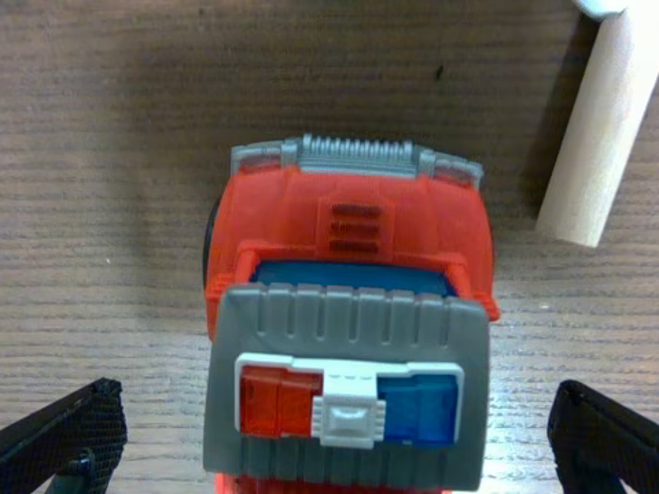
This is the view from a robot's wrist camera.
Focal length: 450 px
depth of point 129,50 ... 4.6 inches.
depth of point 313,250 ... 3.0 inches.
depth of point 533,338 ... 5.1 inches.
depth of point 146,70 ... 4.6 inches.
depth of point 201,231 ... 5.0 inches.
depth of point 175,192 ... 4.9 inches.
